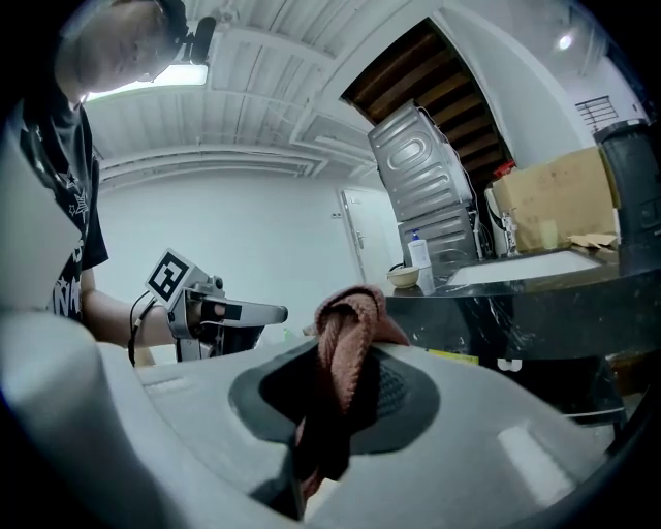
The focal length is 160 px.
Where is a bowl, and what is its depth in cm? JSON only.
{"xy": [404, 276], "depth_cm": 45.4}
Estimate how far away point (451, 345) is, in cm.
29.0
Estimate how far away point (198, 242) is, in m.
1.546
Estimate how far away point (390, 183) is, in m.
1.097
